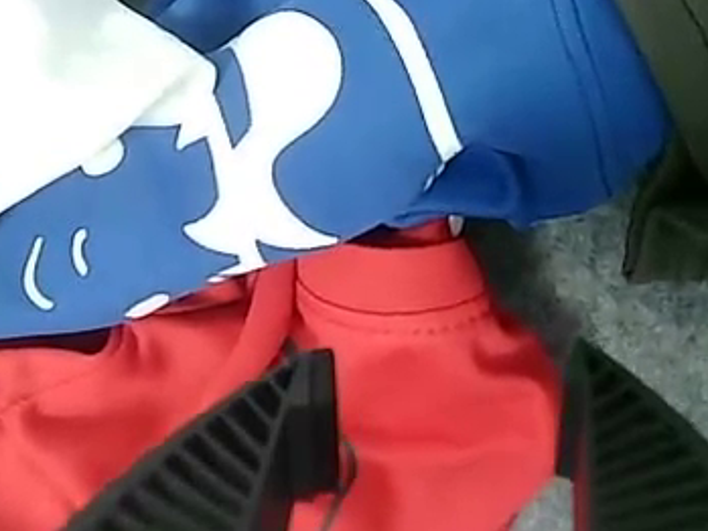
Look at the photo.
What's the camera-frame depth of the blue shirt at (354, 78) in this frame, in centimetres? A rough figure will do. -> 19
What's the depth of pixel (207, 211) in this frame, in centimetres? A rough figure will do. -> 20
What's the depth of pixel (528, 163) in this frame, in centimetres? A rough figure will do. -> 19
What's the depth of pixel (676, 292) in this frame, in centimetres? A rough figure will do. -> 23
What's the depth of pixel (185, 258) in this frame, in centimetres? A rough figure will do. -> 21
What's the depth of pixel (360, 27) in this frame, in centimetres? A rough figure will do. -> 19
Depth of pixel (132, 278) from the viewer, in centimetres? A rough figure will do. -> 21
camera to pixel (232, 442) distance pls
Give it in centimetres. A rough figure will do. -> 11
